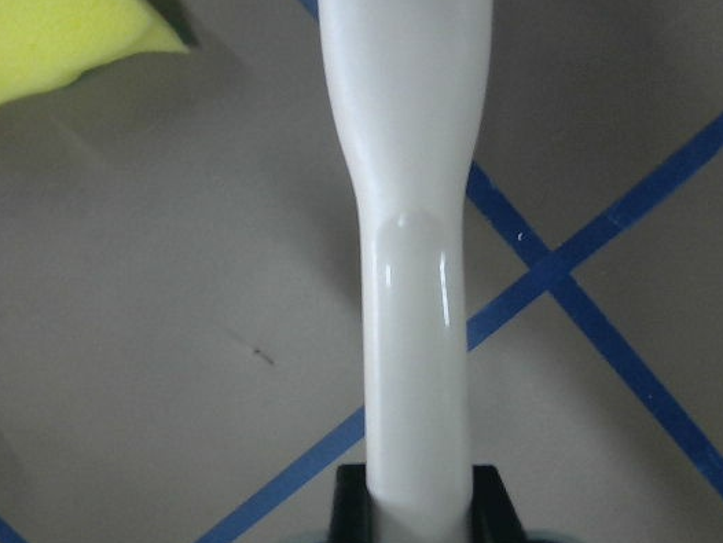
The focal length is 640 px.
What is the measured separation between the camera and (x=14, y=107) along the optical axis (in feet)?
0.748

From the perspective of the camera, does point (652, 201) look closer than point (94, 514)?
Yes

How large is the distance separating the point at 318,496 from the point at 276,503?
17 mm

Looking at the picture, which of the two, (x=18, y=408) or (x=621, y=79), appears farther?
(x=18, y=408)

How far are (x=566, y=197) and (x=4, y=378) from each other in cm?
22.3

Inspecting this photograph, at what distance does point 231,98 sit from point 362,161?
0.331 ft

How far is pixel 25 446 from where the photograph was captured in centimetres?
25.5

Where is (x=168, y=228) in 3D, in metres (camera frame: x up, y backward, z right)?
(0.016, -0.234, -0.070)

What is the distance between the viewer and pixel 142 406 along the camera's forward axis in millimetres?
248

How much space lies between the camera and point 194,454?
0.824 ft

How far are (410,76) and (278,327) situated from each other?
0.129 metres

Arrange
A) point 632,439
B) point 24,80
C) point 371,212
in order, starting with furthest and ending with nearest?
point 632,439, point 24,80, point 371,212

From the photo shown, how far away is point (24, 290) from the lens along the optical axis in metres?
0.242

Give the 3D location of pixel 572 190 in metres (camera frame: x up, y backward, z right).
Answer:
(0.028, -0.223, 0.074)

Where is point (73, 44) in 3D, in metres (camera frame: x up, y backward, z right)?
(0.072, -0.203, -0.091)

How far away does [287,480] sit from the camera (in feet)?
0.823

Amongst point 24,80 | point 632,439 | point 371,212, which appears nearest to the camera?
point 371,212

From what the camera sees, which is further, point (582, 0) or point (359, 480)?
point (582, 0)

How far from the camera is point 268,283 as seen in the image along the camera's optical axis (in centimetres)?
23.6

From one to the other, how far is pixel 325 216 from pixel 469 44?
0.104 meters

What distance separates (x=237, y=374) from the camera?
0.799 feet

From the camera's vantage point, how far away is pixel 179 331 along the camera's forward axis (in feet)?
0.792

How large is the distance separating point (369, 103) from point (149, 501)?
19.6cm
